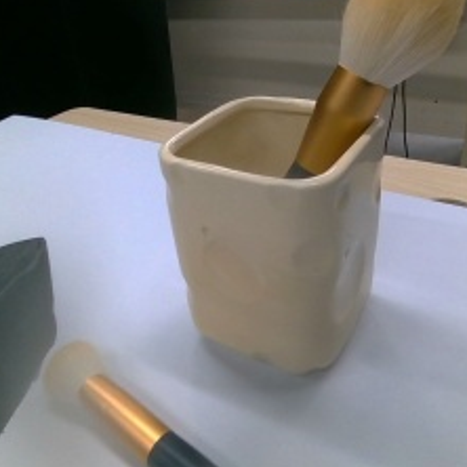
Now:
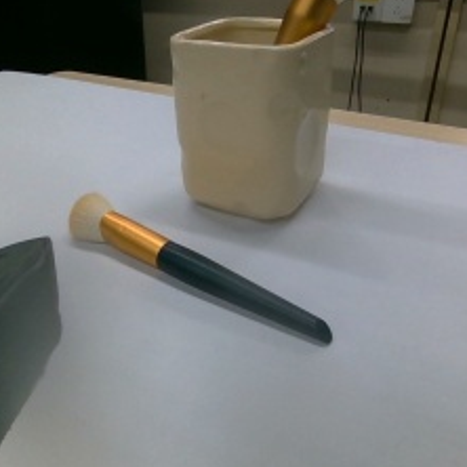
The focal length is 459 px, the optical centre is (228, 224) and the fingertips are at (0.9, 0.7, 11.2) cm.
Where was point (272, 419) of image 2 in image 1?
out of view
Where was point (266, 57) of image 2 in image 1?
[287, 196]
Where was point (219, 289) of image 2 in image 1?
out of view
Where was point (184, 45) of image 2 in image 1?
[174, 166]
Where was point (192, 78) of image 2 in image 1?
[189, 208]
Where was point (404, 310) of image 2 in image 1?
out of view
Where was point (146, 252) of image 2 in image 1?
[136, 446]
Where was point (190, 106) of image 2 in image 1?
[190, 238]
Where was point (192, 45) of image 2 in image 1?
[185, 167]
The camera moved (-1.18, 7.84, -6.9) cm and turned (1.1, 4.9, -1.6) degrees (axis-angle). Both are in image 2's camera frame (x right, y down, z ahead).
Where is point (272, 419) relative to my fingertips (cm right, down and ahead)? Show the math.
Match in image 1: out of view, so can't triangulate
Depth ≈ 17.5 cm
Right of the camera = (x - centre x) * depth / focal length = (272 - 228) * 17.5 / 459 = 1.7 cm
Down from the camera = (y - centre y) * depth / focal length = (419 - 224) * 17.5 / 459 = 7.4 cm
From the fingertips = (right, down, depth) - fingertips = (1.7, 7.4, 17.5) - (0.9, 0.7, 11.2) = (0.8, 6.7, 6.3) cm
Between the fingers? no
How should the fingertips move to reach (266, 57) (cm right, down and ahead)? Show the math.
Match in image 1: (287, 196)
Lens distortion: small
Without the rotation = (287, 196) rotated by (-1.1, -4.9, 1.6) degrees = (248, 206)
Shift in y = 206 - 57 = 149 px
Pixels from centre = 206 - 224 = -18 px
Depth = (focal length * move down - pixels from centre * move ahead) / shift = (459 * 7.84 - (-18) * (-6.9)) / 149 = (3598.56 - 124.2) / 149 = 3474.36 / 149 = 23.3 cm
Right of the camera = (x - centre x) * depth / focal length = (266 - 228) * 23.3 / 459 = 1.9 cm
Down from the camera = (y - centre y) * depth / focal length = (57 - 224) * 23.3 / 459 = -8.5 cm
From the fingertips = (right, down, depth) - fingertips = (1.9, -8.5, 23.3) - (0.9, 0.7, 11.2) = (1.0, -9.2, 12.1) cm
Between the fingers? no
